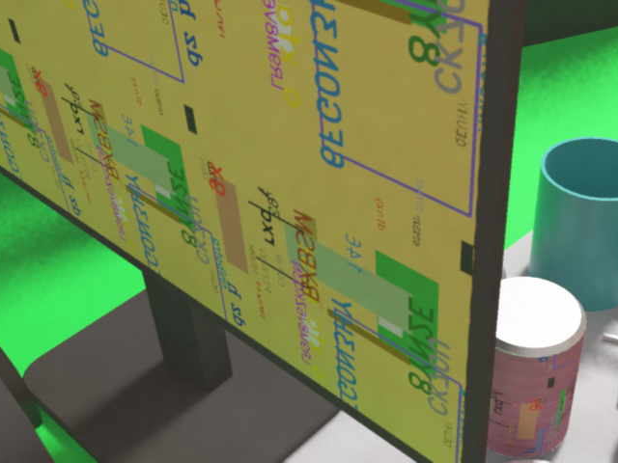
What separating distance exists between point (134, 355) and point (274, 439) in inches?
5.77

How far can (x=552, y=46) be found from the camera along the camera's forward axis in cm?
108.2

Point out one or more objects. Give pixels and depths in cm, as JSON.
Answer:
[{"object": "can", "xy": [534, 367], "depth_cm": 53.9}, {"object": "mug", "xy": [598, 229], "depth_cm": 65.6}]

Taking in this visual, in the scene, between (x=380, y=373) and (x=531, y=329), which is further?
(x=531, y=329)

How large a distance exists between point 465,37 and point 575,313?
0.310 meters

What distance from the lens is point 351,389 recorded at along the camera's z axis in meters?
0.472

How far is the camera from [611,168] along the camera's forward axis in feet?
2.349

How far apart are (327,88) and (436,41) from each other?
0.221ft

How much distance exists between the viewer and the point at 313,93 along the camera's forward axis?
1.209 ft

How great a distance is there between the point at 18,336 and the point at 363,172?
0.469 meters

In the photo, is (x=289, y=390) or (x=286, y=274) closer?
(x=286, y=274)

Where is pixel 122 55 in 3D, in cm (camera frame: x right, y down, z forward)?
(-10.2, -9.6, 47.1)

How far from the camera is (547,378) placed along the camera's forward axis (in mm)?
546

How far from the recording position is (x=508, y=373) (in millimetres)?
549

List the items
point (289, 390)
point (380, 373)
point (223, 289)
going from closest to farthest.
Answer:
1. point (380, 373)
2. point (223, 289)
3. point (289, 390)

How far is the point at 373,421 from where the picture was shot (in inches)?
18.63

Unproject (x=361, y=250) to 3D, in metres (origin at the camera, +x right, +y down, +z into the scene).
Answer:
(0.024, 0.009, 0.400)

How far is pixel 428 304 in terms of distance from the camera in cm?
38.4
